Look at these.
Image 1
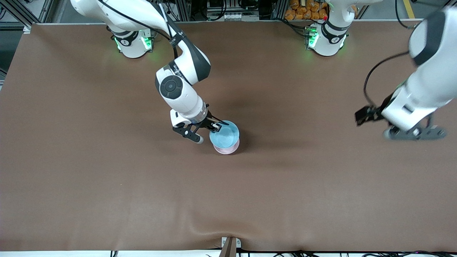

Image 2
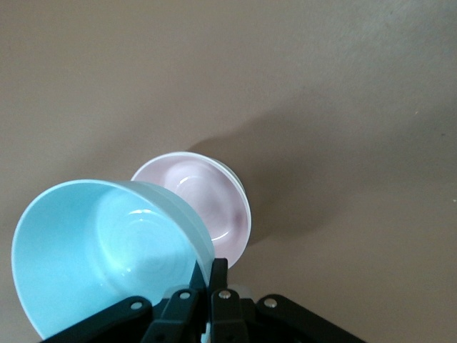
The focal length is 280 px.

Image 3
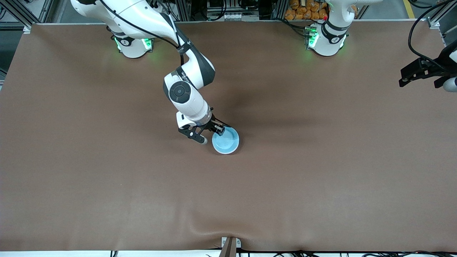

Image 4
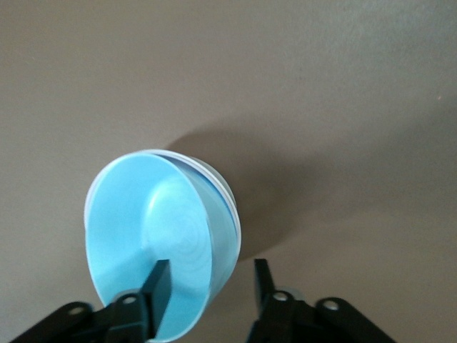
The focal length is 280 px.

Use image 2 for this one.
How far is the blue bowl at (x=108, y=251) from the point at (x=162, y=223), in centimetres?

4.7 cm

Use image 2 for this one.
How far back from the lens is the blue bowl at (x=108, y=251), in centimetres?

19.4 cm

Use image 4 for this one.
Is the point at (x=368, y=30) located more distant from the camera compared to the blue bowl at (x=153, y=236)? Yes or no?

no

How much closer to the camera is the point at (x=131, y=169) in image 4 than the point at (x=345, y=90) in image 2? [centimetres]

4.4 cm

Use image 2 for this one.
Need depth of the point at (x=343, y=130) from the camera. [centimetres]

24.7 cm

